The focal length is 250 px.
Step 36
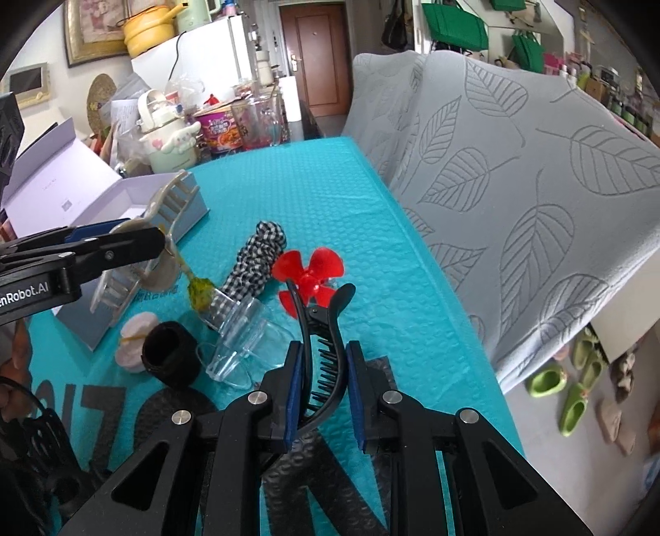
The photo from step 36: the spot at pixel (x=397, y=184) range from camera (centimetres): 43
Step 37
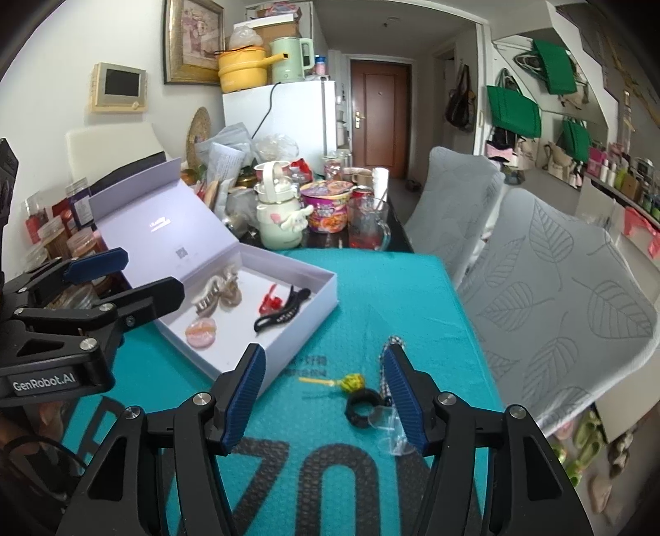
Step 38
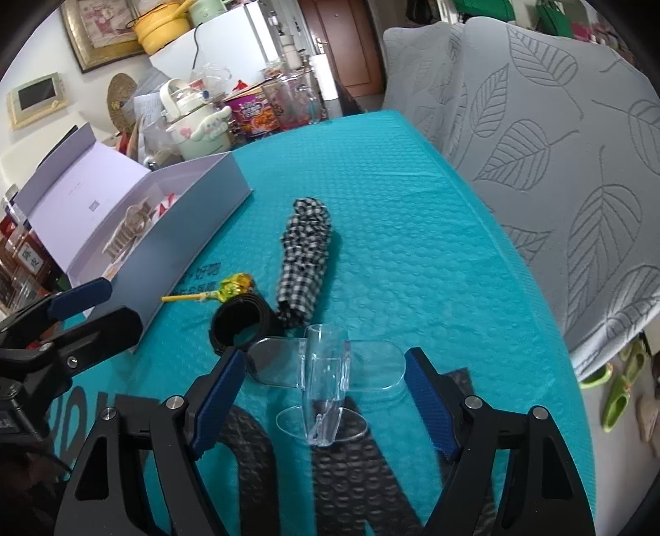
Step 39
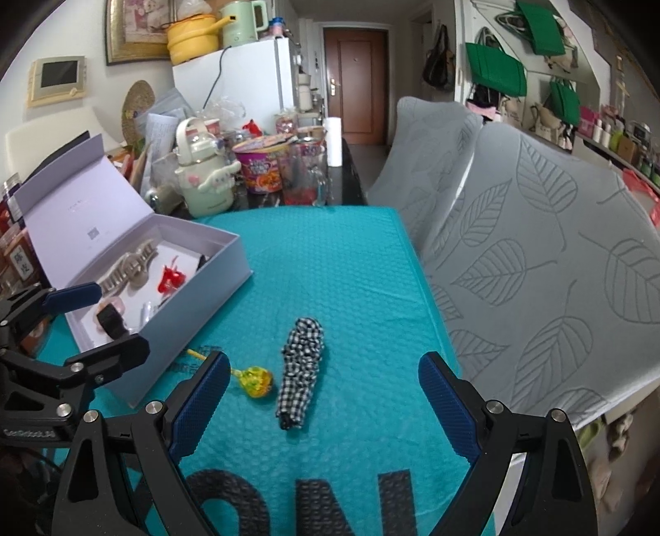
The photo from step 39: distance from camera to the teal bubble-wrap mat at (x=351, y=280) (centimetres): 29
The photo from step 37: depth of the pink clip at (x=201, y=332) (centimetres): 35
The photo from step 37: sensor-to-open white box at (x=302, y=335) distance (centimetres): 34
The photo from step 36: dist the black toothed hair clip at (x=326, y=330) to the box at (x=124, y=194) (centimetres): 45
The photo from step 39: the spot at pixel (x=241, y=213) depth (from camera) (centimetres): 40
